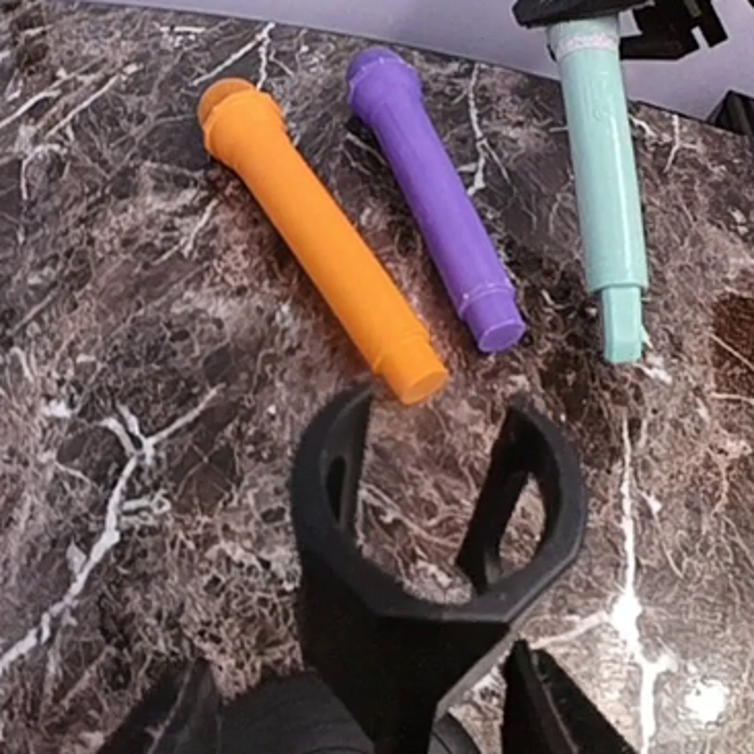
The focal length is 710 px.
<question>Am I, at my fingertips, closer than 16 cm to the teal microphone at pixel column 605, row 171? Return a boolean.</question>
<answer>False</answer>
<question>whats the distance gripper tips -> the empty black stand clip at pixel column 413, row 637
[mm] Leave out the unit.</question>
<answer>25</answer>
